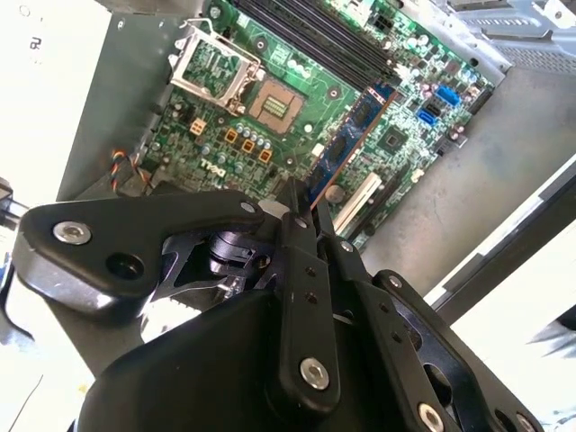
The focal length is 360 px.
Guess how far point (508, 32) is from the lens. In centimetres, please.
Close to 23.4 cm.
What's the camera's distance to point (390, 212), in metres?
Maybe 0.374 m.
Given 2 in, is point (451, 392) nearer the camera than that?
no
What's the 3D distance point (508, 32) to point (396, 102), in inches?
Estimated: 3.9 in.
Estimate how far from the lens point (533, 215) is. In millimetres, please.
Point (533, 215) sits about 201 mm away.
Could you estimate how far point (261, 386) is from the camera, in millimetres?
Roughly 65 mm.
